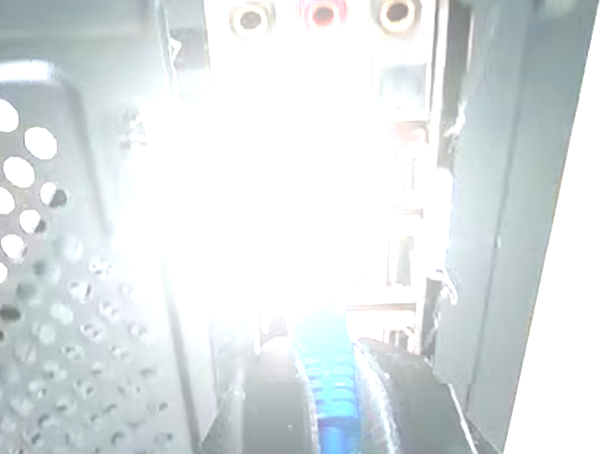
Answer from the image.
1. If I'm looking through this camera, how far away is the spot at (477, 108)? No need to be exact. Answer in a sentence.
In camera coordinates, the spot at (477, 108) has a depth of 5 inches.
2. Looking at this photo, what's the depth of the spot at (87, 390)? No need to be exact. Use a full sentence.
The distance between the camera and the spot at (87, 390) comes out to 6 inches.
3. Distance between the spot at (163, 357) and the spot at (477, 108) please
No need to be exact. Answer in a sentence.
distance from the spot at (163, 357) to the spot at (477, 108) is roughly 3 inches
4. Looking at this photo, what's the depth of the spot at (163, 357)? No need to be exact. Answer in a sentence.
Measured from the camera, the spot at (163, 357) is 6 inches away.
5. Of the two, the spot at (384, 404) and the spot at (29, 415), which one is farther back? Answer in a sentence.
Of the spot at (384, 404) and the spot at (29, 415), the one sitting further away is the spot at (29, 415).
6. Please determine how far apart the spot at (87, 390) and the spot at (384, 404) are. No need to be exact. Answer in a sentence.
The Euclidean distance from the spot at (87, 390) to the spot at (384, 404) measures 4 inches.
